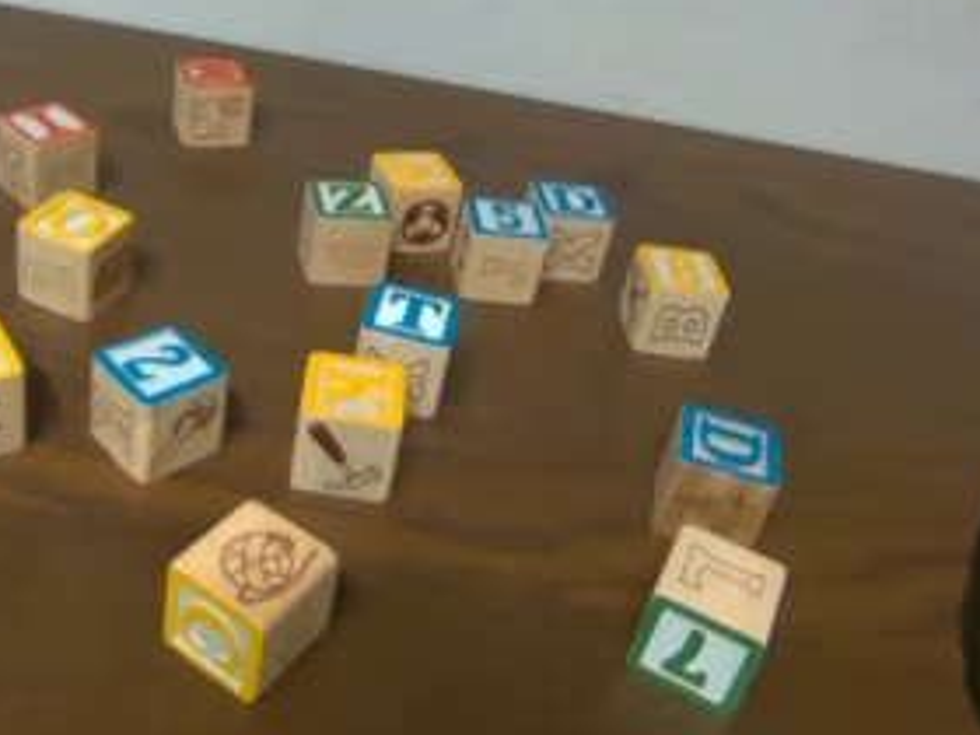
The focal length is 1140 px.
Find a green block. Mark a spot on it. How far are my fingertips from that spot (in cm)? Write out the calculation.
Where the fingertips would meet: at (389, 664), depth: about 9.5 cm
Green block: at (694, 656), depth: about 29.3 cm
Forward = object depth - fingertip depth = 29.3 - 9.5 = 19.8 cm
Right of the fingertips: about 7.9 cm
Down from the fingertips: about 7.1 cm
Total distance = sqrt(forward^2 + right^2 + down^2) = sqrt(19.8^2 + 7.9^2 + 7.1^2) = 22.5 cm
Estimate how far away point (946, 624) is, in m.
0.340
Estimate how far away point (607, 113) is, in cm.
62.3
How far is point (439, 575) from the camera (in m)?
0.323
